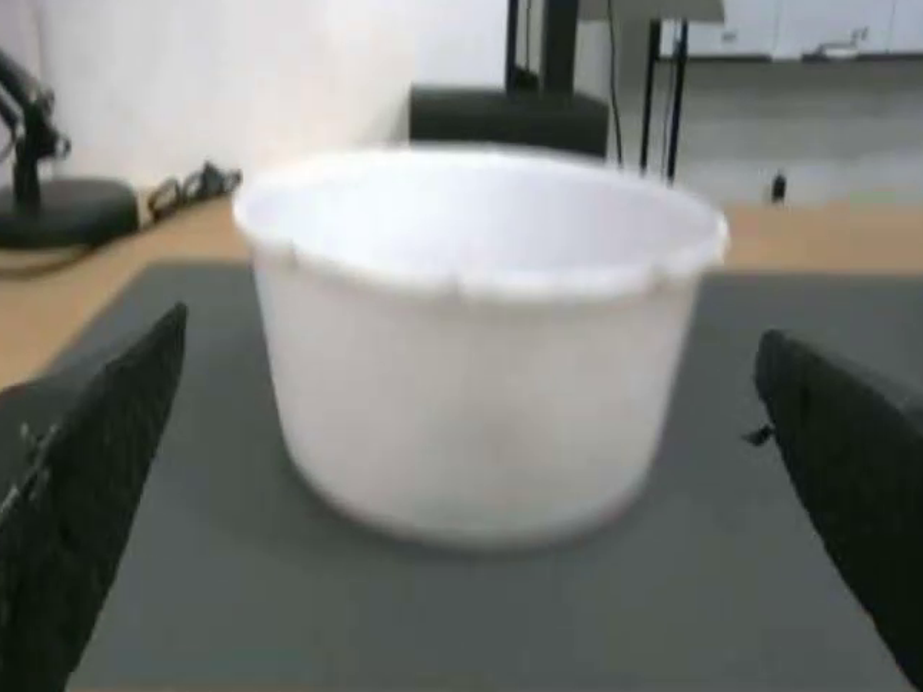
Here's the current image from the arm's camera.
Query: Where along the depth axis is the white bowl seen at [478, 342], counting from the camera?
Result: 26.1cm
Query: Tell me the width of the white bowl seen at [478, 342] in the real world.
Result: 18.3cm
